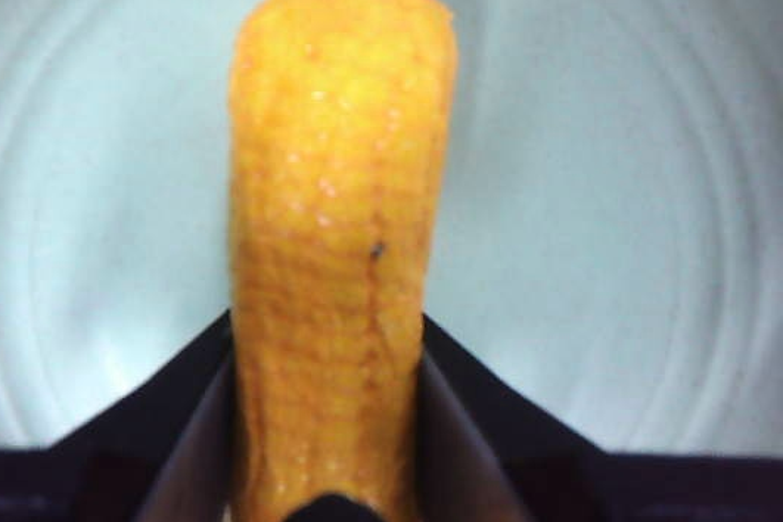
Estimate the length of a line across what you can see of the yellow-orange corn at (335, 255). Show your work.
Physical size ≈ 3.0 cm
Edge pixels: (232, 255), (428, 255)
Size in pixels = 428 - 232 = 196 px
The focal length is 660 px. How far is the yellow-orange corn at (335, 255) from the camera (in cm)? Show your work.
Distance from the camera = focal length · physical size / size in pixels = 660 · 3.0 / 196 = 10.1 cm
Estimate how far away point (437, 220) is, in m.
0.144
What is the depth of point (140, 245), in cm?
14.3
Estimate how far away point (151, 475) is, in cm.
7.5
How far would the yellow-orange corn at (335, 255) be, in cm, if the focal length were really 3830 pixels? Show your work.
Distance from the camera = focal length · physical size / size in pixels = 3830 · 3.0 / 196 = 58.6 cm
